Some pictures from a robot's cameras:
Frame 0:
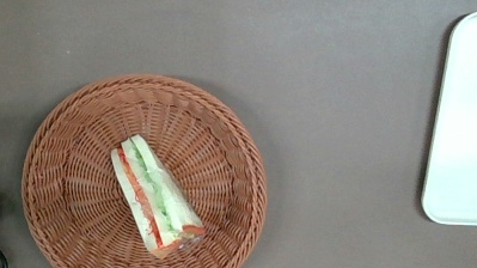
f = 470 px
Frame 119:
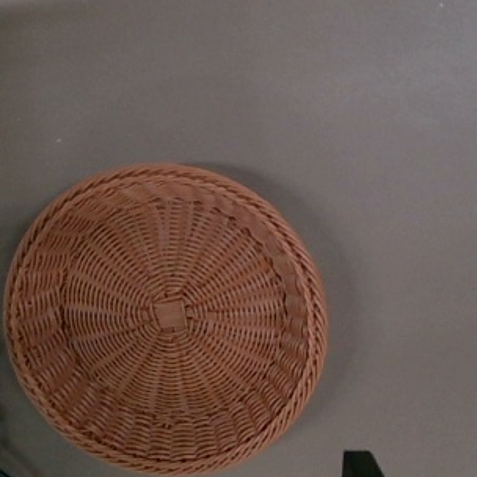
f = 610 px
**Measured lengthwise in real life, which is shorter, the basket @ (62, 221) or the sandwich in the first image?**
The sandwich

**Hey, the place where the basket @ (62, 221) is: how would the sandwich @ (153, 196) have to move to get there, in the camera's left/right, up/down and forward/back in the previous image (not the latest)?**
0.123m to the left, then 0.040m down, then 0.084m forward

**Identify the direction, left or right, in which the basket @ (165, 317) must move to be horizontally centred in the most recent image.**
Right

